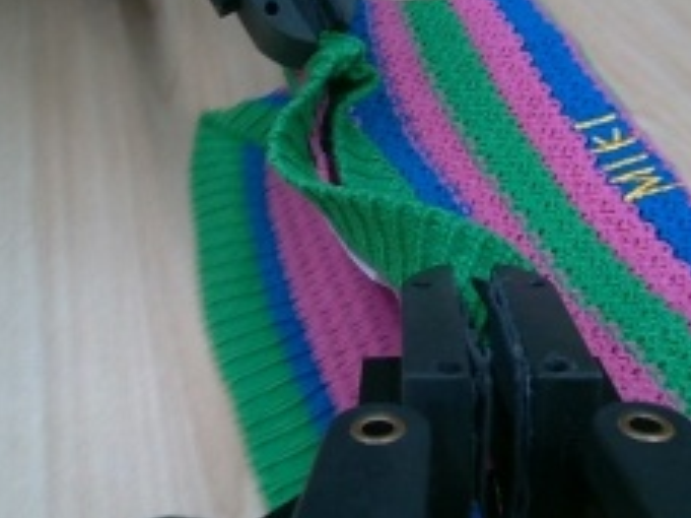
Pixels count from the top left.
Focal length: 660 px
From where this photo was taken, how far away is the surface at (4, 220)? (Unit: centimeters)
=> approx. 20.5 centimeters
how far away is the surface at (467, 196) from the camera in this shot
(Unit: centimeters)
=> approx. 19.1 centimeters
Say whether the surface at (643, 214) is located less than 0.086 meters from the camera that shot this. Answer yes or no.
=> no
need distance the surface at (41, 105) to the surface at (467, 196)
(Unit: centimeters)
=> approx. 14.8 centimeters
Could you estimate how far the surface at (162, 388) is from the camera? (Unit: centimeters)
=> approx. 17.1 centimeters
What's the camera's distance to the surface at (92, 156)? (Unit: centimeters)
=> approx. 21.9 centimeters
